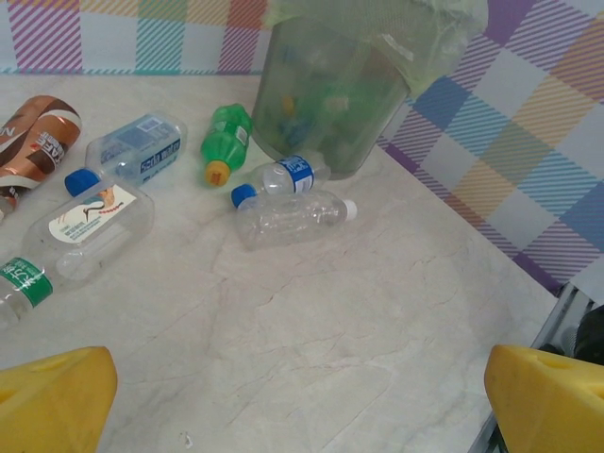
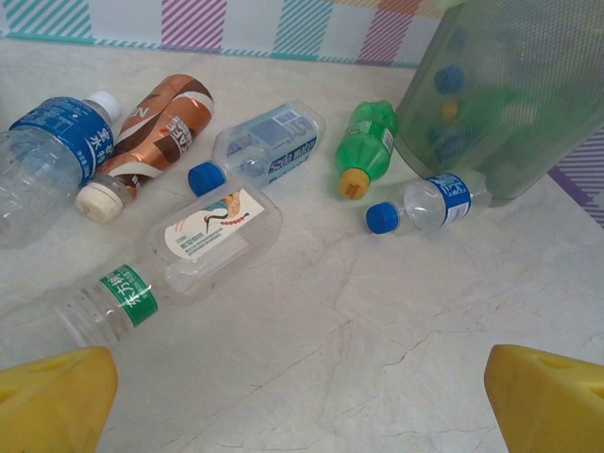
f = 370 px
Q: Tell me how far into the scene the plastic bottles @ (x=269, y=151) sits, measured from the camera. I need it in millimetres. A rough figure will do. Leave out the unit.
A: 344
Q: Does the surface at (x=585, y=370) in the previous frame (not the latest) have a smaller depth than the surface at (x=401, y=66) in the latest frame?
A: Yes.
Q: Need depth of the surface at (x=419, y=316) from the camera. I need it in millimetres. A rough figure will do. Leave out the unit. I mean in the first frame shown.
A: 464
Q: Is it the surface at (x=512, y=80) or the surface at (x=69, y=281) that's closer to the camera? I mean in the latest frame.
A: surface at (x=69, y=281)
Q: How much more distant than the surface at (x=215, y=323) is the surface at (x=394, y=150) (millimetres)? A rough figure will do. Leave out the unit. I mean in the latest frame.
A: 228
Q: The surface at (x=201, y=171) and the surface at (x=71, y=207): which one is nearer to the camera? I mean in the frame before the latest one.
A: surface at (x=71, y=207)
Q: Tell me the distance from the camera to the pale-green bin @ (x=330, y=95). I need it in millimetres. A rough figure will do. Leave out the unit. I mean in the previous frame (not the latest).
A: 496
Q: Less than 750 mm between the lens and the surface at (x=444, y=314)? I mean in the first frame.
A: Yes.
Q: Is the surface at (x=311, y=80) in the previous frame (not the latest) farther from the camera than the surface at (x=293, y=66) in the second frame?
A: No.
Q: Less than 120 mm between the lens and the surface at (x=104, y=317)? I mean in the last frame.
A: No.
